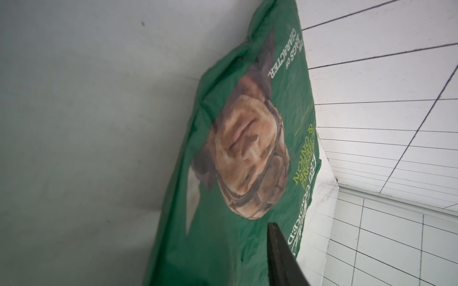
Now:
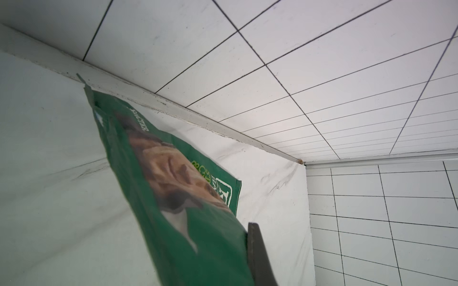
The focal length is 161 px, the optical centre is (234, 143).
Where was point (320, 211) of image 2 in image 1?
[339, 239]
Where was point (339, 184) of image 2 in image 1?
[372, 219]
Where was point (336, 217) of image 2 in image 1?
[355, 251]
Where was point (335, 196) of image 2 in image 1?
[363, 229]
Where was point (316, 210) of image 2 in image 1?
[335, 236]
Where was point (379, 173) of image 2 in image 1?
[424, 223]
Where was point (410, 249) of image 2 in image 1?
out of view
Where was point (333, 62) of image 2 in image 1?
out of view
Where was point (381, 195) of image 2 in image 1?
[420, 248]
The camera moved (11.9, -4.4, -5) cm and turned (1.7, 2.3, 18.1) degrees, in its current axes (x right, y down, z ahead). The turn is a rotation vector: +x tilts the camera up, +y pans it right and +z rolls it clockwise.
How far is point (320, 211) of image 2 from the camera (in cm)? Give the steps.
Match in image 1: (339, 239)
Lens distortion: small, but non-square pixels can throw off triangulation
Depth by eye ≈ 70.2 cm
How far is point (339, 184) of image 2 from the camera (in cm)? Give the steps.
Match in image 1: (372, 219)
Lens distortion: small, but non-square pixels can throw off triangulation
Depth by eye ≈ 67.7 cm
